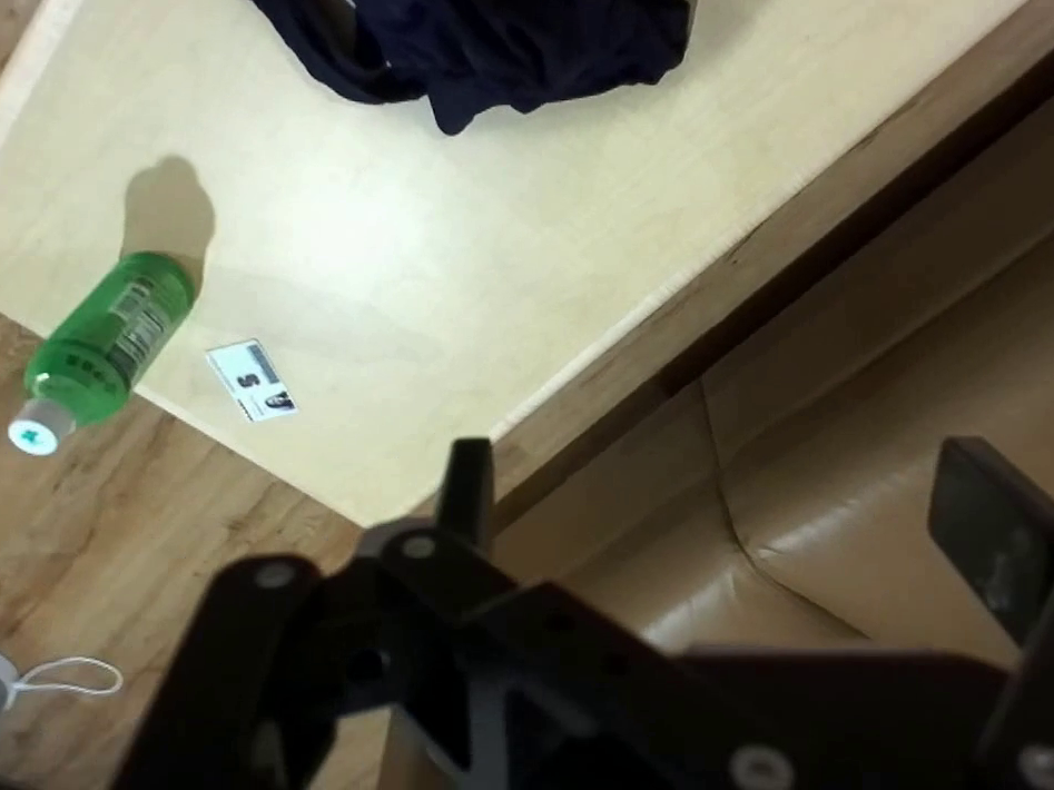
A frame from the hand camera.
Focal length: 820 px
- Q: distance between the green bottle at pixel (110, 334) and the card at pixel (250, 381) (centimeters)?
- 18.3 centimetres.
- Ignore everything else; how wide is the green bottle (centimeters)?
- 6.9 centimetres.
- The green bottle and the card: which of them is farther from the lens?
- The card.
